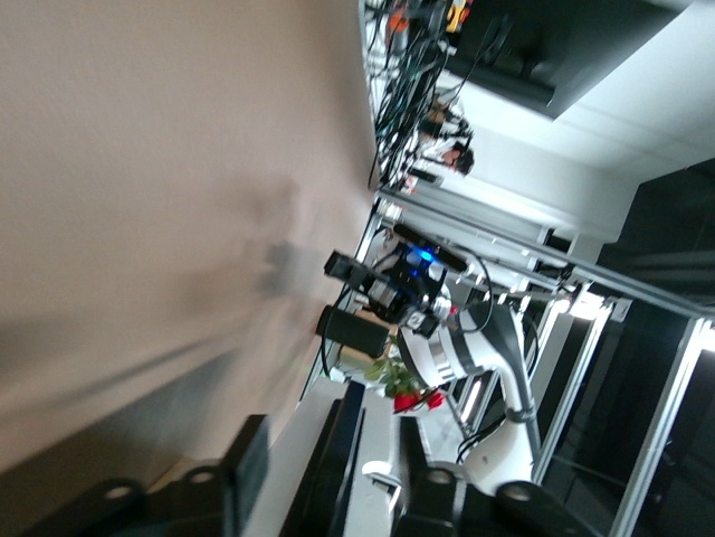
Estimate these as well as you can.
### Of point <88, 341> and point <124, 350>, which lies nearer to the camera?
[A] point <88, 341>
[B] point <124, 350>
A

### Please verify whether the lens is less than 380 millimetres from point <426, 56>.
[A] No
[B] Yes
A

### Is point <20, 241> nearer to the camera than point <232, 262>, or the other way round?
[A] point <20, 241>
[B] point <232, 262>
A

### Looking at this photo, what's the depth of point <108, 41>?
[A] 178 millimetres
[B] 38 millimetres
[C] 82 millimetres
A

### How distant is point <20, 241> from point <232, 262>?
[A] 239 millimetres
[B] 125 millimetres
A

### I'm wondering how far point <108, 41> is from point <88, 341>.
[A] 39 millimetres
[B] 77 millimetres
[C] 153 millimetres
C

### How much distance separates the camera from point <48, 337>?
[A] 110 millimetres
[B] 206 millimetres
B

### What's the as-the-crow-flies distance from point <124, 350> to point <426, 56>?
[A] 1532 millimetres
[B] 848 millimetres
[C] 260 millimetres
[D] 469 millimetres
B

